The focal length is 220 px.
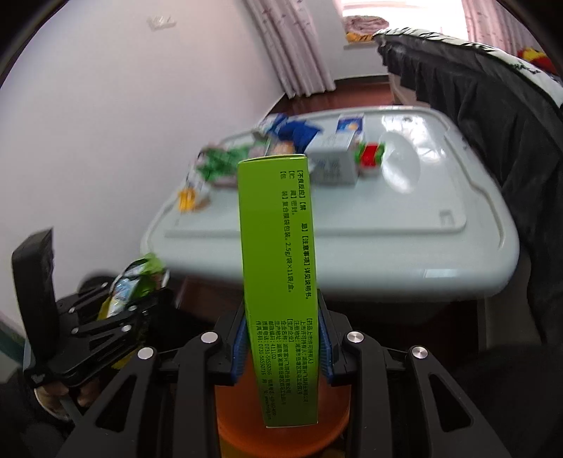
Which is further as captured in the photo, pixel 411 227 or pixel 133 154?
pixel 133 154

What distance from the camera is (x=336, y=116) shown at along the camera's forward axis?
45.1 cm

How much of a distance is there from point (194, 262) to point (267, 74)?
6.147ft

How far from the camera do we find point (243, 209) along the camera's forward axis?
84mm

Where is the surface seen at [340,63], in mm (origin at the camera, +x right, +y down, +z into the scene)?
(531, -1717, 1466)

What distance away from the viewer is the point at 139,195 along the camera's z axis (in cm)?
62.4

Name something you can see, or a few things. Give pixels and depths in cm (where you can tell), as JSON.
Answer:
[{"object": "green medicine box", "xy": [278, 264], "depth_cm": 8.5}, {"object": "white carton", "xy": [334, 159], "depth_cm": 27.0}, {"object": "dark-covered bed", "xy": [493, 123]}]

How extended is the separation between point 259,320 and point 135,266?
0.157 m

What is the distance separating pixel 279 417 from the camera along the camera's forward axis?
0.088m

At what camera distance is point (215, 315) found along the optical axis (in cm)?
70.5

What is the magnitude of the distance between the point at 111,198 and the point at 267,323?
719 mm

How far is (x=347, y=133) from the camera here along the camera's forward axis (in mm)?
278

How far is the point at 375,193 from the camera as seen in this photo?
26.7 centimetres

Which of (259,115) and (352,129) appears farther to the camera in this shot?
(259,115)

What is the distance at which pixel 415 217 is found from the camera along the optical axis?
22.2 centimetres

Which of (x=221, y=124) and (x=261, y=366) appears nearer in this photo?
(x=261, y=366)

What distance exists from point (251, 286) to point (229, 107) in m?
1.298

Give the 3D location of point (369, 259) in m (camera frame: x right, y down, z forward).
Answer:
(0.089, 0.016, 0.213)
